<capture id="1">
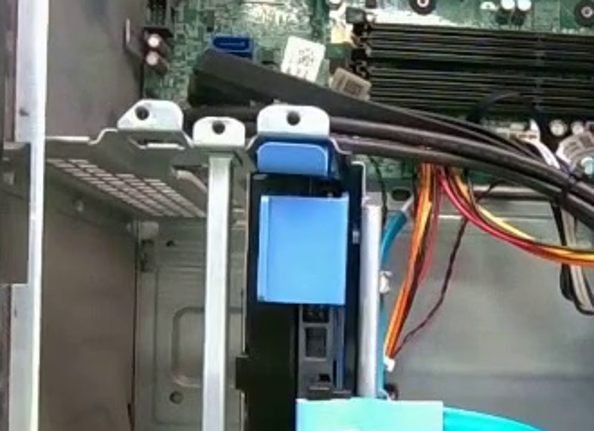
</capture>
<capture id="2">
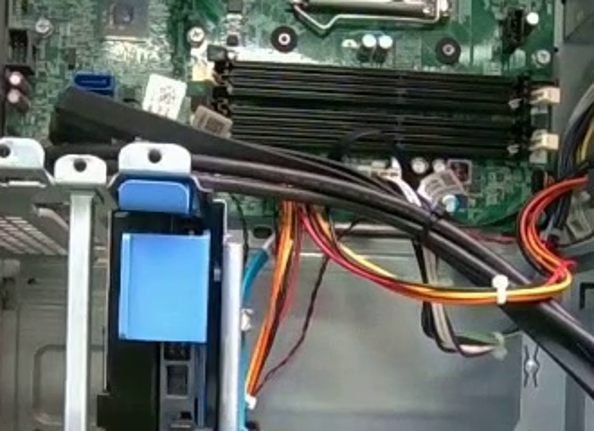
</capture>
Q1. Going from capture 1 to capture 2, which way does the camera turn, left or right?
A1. right

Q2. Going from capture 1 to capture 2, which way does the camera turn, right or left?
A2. right

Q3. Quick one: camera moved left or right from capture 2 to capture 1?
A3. left

